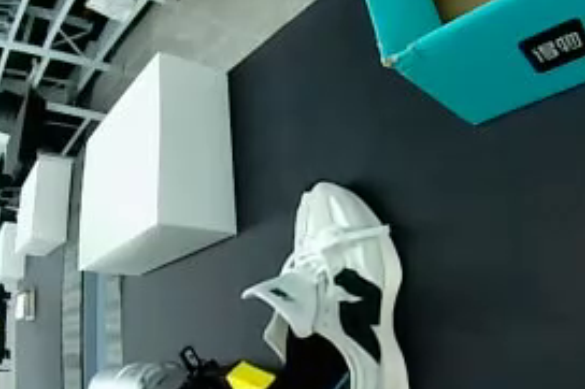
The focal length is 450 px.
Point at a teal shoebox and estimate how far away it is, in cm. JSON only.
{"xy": [515, 61], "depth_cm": 28.3}
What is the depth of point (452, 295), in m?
0.403
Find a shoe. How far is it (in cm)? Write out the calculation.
Position in the image: (334, 291)
Edge pixels: (270, 344), (399, 285)
Size in pixels = √((399 − 270)² + (344 − 285)²) = 142 px
Physical size ≈ 14.7 cm
Distance = focal length × physical size / size in pixels = 450 × 14.7 / 142 = 46.6 cm
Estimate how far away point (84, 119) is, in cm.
387.8
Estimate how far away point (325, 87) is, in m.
0.575
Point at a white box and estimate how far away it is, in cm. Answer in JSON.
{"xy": [158, 164], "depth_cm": 64.2}
